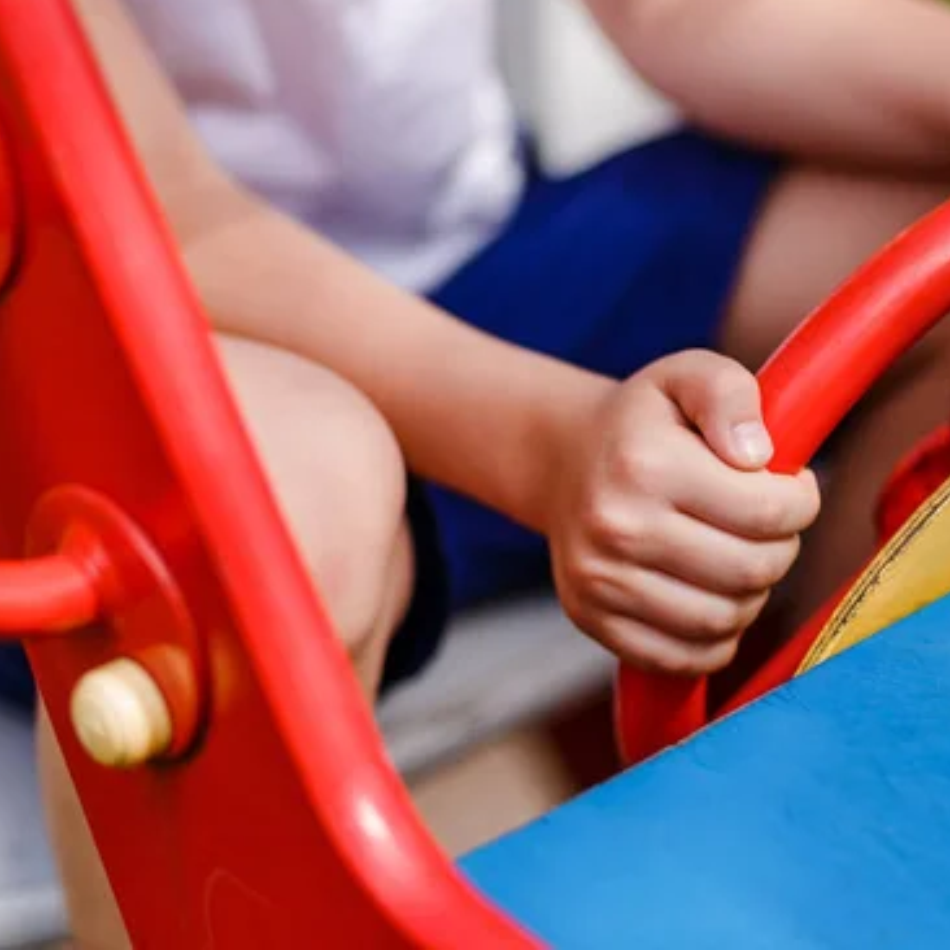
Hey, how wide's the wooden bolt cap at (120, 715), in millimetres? 25 mm wide.
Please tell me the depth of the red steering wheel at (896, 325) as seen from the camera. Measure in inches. Somewhere near 28.7 in.
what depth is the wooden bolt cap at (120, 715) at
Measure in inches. Maybe 25.2 in.
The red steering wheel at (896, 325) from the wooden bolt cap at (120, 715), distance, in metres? 0.227 m
